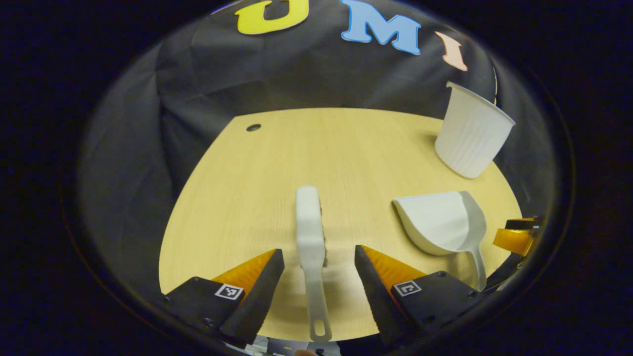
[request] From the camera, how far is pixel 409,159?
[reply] About 36.7 centimeters from the camera.
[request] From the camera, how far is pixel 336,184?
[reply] About 33.0 centimeters from the camera.
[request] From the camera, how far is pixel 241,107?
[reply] About 52.5 centimeters from the camera.
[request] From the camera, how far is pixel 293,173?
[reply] About 35.8 centimeters from the camera.
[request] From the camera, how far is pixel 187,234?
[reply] About 25.1 centimeters from the camera.
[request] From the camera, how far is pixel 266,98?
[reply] About 50.5 centimeters from the camera.
